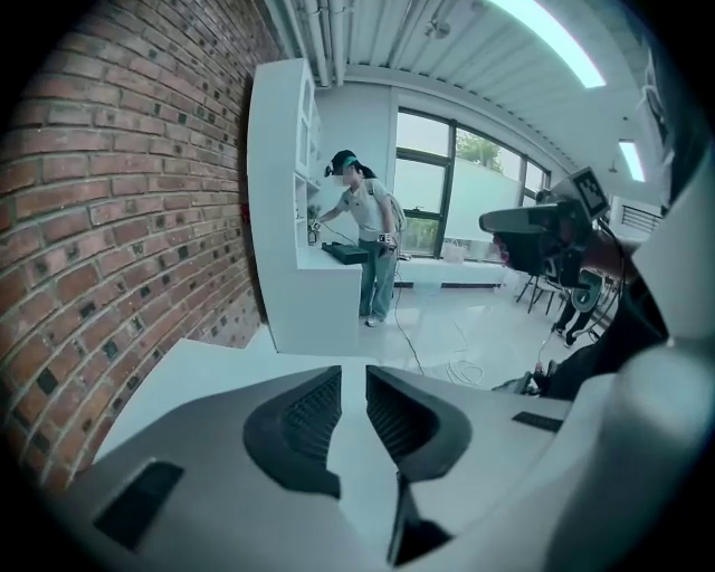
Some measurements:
The person at [366, 239] or point [359, 418], farther from camera?
The person at [366, 239].
please estimate depth for point [292, 358]
Roughly is fine.
0.4 m.
Compute the depth of point [407, 205] in camera coordinates. Roughly is fine.
2.3 m.
From where this photo was taken, how far away is point [513, 279]? Roughly is fine.
2.3 m.
What's the length of the vector from the person at [366, 239] to point [407, 205]? Roughly is fine.
1.4 m.
